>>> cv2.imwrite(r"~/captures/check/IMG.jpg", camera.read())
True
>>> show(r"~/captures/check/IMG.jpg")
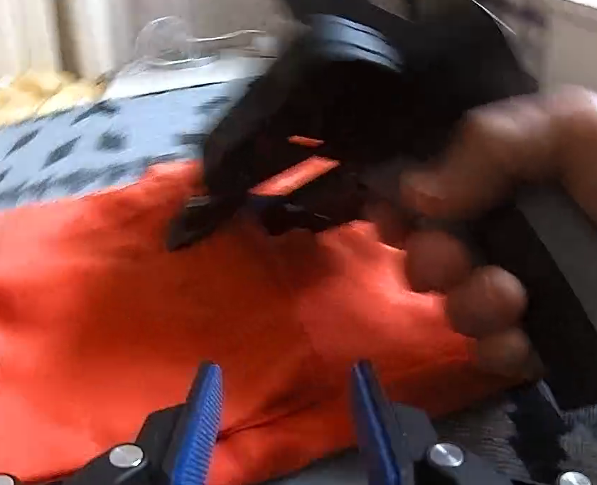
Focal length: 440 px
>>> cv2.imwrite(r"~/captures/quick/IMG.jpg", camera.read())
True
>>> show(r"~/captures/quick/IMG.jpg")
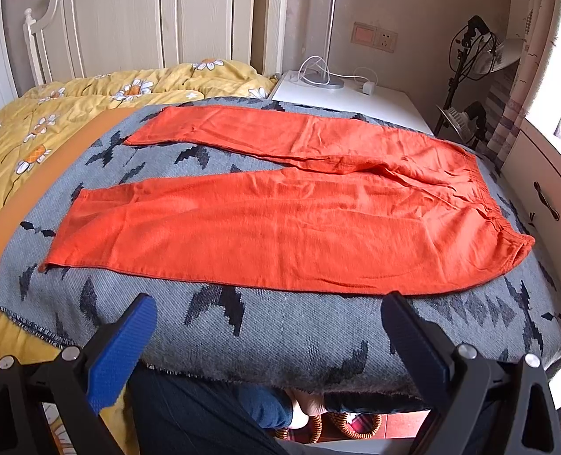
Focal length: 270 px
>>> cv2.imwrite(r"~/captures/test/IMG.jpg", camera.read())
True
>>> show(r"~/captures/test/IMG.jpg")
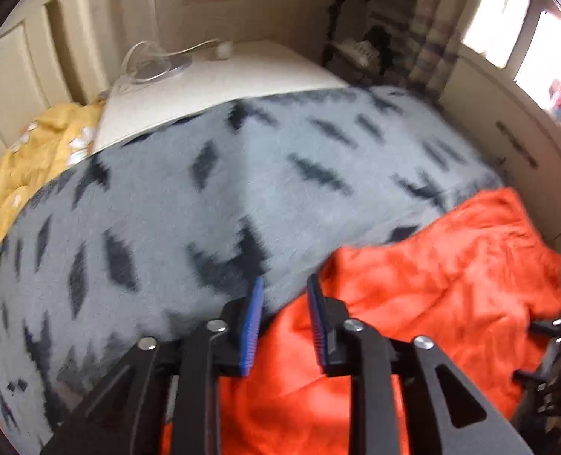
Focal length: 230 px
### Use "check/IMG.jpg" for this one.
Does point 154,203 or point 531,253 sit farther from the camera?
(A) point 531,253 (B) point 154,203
B

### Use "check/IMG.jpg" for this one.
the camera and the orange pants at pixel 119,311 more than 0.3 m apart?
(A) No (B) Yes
A

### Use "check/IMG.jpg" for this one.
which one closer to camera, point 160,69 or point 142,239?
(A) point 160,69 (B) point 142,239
B

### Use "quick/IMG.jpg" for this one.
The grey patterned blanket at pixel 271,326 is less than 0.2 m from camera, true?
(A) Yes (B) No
B

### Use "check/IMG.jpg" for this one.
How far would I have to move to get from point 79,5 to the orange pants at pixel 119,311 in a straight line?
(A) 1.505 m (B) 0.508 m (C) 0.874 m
C

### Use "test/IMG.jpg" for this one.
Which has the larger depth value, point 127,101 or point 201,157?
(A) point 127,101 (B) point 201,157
A

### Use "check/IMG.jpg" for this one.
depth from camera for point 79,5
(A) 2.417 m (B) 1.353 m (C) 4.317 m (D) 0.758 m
D

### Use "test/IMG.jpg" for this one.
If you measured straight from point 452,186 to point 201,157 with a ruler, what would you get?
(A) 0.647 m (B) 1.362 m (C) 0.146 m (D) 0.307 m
D

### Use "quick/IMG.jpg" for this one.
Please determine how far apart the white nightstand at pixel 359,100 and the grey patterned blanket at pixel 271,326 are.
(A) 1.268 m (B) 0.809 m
B

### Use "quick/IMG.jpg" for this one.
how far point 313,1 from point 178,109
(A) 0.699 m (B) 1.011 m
A

